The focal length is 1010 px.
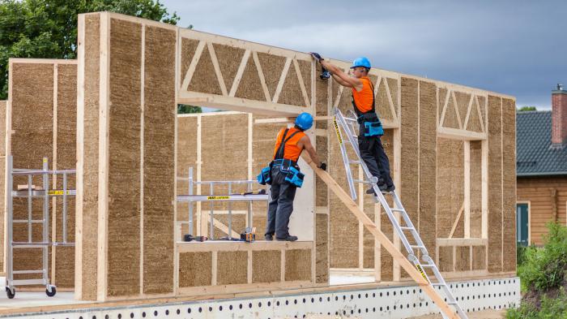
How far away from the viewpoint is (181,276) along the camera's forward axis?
11.5 metres

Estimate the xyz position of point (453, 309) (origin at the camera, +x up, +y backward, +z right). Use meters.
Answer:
(-2.03, -13.66, 2.30)

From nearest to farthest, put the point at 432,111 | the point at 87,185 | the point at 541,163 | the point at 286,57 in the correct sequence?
the point at 87,185 → the point at 286,57 → the point at 432,111 → the point at 541,163

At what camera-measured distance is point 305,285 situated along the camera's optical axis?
1339cm

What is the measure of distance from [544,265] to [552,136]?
77.4ft

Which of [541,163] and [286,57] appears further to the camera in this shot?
[541,163]

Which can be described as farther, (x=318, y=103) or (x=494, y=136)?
(x=494, y=136)

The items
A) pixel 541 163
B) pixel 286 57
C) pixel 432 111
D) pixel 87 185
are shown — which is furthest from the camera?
pixel 541 163

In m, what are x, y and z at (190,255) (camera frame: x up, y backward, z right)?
(-1.11, -11.63, -1.07)

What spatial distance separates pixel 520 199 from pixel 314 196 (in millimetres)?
23255

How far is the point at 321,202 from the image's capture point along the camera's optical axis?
44.7ft

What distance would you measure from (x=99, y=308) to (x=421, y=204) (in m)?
6.89

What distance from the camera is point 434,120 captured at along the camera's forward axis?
52.7 ft

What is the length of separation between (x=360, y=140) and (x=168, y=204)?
3.11m

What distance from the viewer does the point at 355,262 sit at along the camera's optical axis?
17.7 m

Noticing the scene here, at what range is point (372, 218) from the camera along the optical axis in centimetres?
1761

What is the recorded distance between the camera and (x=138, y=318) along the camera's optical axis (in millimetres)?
10586

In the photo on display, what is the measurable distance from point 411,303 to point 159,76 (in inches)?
234

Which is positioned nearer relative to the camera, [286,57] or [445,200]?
[286,57]

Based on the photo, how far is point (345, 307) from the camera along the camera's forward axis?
13562mm

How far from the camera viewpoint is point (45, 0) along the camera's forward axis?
2991cm

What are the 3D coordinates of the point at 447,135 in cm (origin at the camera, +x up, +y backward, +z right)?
(39, -1661, 271)

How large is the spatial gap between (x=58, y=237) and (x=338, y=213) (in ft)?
19.6
